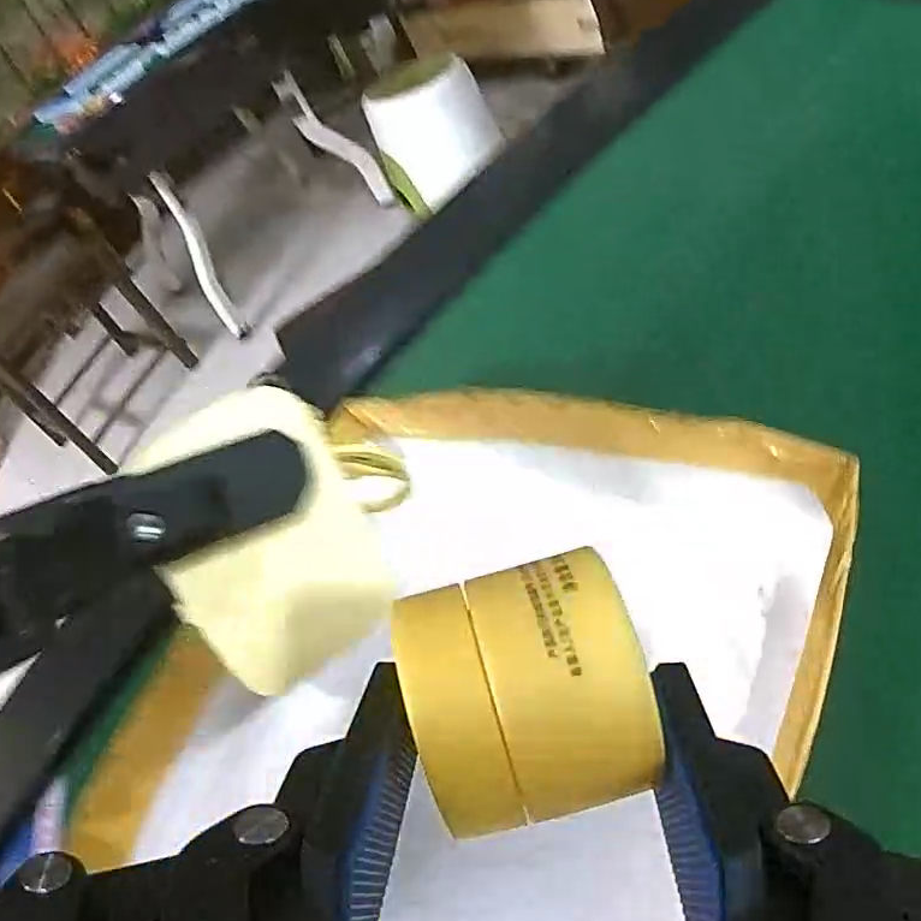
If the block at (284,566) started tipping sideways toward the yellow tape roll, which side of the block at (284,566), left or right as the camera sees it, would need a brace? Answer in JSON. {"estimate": "right"}
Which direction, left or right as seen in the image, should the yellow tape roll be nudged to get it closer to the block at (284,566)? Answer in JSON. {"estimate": "left"}
